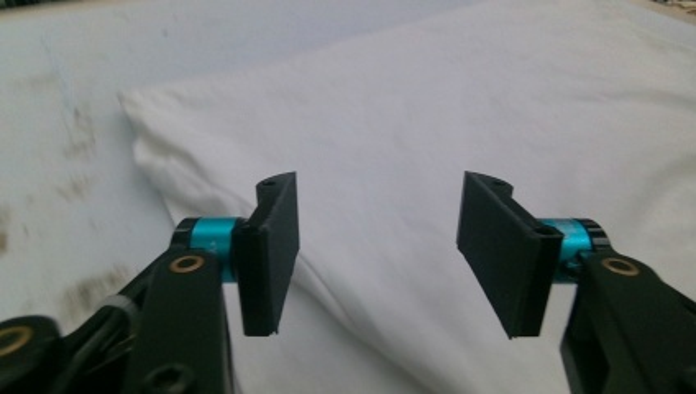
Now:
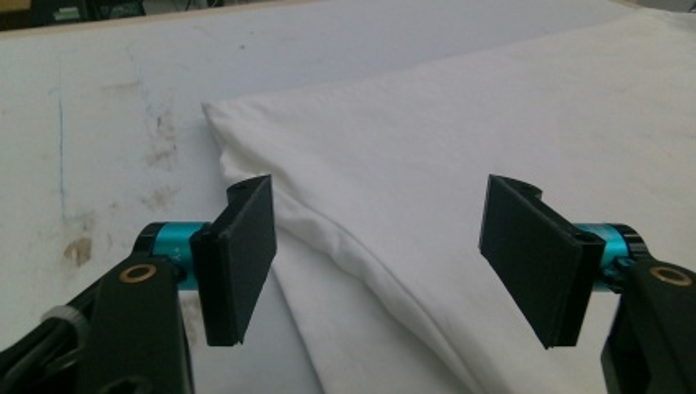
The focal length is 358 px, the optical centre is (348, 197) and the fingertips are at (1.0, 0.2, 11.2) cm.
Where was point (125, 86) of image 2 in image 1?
[40, 78]
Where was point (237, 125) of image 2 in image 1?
[149, 113]
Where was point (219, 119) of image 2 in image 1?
[130, 107]
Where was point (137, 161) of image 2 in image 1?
[52, 154]
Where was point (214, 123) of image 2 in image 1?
[127, 112]
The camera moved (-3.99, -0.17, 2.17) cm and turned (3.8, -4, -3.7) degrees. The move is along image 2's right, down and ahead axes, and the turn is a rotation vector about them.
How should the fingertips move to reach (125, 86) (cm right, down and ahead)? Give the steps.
Match in image 1: (40, 78)
Lens distortion: small
Corrected for the turn = (40, 78) rotated by (-3.8, 4, 3.7) degrees = (93, 92)
Parallax in x = 93 - 125 = -32 px
Pixels from centre = 93 - 348 = -255 px
Depth = (focal length × move right - pixels from centre × move ahead) / parallax = (358 × (-3.99) - (-255) × 2.17) / (-32) = (-1428.42 - (-553.35)) / (-32) = -875.07 / (-32) = 27.3 cm
Right of the camera ≈ -17.2 cm
Down from the camera ≈ -8.6 cm
From the fingertips = (right, down, depth) - fingertips = (-17.2, -8.6, 27.3) - (1.0, 0.2, 11.2) = (-18.2, -8.8, 16.1) cm
Between the fingers? no
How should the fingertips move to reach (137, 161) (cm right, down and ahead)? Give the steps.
Match in image 1: (52, 154)
Lens distortion: small
Corrected for the turn = (52, 154) rotated by (-3.8, 4, 3.7) degrees = (96, 162)
Parallax in x = 96 - 137 = -41 px
Pixels from centre = 96 - 348 = -252 px
Depth = (focal length × move right - pixels from centre × move ahead) / parallax = (358 × (-3.99) - (-252) × 2.17) / (-41) = (-1428.42 - (-546.84)) / (-41) = -881.58 / (-41) = 21.5 cm
Right of the camera = (x - centre x) × depth / focal length = (137 - 348) × 21.5 / 358 = -12.7 cm
Down from the camera = (y - centre y) × depth / focal length = (161 - 197) × 21.5 / 358 = -2.2 cm
From the fingertips = (right, down, depth) - fingertips = (-12.7, -2.2, 21.5) - (1.0, 0.2, 11.2) = (-13.7, -2.4, 10.3) cm
Between the fingers? no
